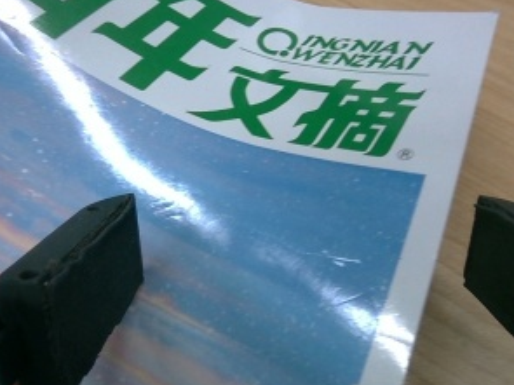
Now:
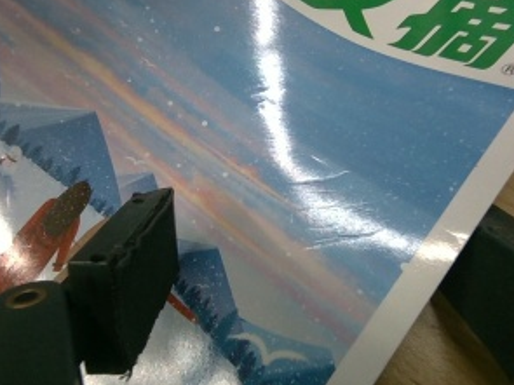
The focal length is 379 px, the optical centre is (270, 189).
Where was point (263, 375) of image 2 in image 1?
out of view
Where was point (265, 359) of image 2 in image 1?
out of view
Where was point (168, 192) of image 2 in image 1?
on the gripper
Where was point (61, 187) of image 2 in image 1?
out of view
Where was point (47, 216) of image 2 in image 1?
out of view
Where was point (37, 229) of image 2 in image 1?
out of view
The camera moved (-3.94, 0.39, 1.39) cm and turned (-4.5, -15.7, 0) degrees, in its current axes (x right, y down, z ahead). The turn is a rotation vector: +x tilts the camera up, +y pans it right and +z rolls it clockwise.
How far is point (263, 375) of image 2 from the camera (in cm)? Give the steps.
Match in image 1: out of view, so can't triangulate
Estimated depth ~ 8.1 cm
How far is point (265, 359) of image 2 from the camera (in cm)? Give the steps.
Match in image 1: out of view, so can't triangulate
Estimated depth ~ 8.3 cm
